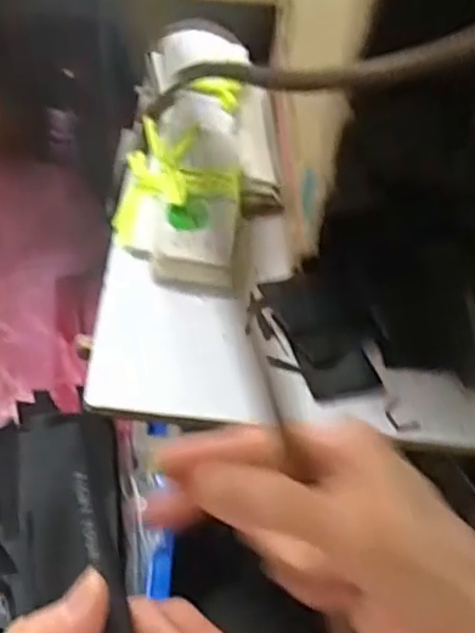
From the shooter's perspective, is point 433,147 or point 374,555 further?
point 433,147

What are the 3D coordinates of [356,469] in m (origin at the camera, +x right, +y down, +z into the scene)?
(0.045, 0.058, 0.273)

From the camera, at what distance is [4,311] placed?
805 mm

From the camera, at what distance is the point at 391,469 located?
0.276 meters

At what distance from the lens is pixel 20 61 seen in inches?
31.88

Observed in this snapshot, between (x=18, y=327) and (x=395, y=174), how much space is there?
435 millimetres

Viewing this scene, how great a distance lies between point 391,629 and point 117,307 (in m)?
0.306

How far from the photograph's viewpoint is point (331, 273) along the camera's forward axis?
21.42 inches

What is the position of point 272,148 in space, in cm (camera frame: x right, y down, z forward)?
(2.8, -14.0, 62.6)

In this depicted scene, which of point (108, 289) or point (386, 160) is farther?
point (386, 160)

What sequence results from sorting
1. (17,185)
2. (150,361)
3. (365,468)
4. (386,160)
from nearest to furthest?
1. (365,468)
2. (150,361)
3. (386,160)
4. (17,185)

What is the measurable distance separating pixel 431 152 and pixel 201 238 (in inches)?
7.85

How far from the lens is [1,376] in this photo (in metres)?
0.825

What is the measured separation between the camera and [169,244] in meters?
0.534

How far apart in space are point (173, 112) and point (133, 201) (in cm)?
8.7

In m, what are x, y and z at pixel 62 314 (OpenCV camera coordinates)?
(-0.188, -0.003, 0.764)

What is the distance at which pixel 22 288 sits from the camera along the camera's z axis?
0.796 metres

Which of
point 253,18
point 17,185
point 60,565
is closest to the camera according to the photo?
point 60,565

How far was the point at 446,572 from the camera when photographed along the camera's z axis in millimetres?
252

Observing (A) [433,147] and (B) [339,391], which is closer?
(B) [339,391]

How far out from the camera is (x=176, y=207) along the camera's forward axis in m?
0.542

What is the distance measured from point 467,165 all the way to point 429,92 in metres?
0.062

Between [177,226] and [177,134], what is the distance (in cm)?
7.5
